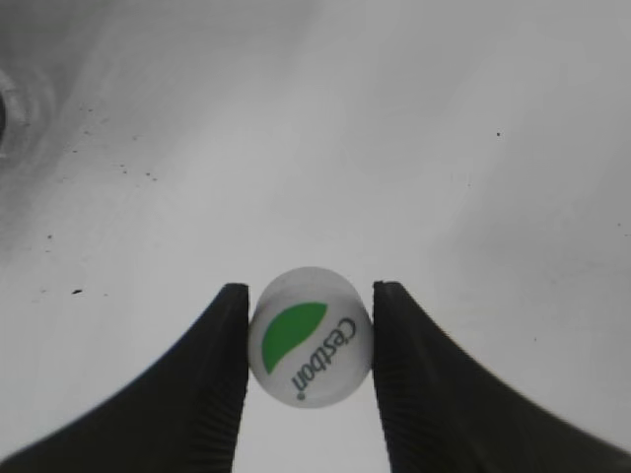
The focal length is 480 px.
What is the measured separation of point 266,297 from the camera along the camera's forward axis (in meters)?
0.112

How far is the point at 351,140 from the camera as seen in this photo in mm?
213

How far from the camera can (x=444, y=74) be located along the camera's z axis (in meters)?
0.210

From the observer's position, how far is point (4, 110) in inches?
8.20

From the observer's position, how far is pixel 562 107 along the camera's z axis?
21.2 cm

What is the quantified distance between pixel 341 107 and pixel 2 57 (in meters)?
0.146

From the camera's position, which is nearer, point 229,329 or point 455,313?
point 229,329

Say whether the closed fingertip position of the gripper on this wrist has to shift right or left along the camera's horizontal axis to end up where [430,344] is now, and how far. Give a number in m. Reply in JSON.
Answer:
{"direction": "right", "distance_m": 0.022}

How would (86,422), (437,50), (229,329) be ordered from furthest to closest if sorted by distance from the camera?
1. (437,50)
2. (229,329)
3. (86,422)

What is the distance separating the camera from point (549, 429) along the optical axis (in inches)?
2.51

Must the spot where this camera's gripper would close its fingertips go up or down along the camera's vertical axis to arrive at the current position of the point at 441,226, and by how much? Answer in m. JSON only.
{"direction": "up", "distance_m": 0.022}

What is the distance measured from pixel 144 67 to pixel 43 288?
0.108m

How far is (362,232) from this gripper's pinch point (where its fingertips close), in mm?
101

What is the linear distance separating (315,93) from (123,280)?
120 mm

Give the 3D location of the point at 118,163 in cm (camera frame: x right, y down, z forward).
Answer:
(-8.7, -2.4, 21.3)

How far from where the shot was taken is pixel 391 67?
20.9 centimetres

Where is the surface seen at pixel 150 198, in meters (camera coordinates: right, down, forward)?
(-0.074, -0.009, 0.215)

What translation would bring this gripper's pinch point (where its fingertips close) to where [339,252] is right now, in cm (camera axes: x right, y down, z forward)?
(1.1, -1.0, 9.8)

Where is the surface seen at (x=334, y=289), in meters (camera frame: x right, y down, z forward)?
(0.004, 0.016, 0.110)

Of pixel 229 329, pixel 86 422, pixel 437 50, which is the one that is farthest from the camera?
pixel 437 50

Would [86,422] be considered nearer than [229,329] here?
Yes

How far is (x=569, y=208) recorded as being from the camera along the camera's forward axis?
0.714 feet

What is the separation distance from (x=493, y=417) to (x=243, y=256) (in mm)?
163

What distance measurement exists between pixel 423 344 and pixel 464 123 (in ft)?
0.483

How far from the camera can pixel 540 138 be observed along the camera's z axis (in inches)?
8.41

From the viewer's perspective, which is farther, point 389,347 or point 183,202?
point 183,202

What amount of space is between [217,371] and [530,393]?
192 millimetres
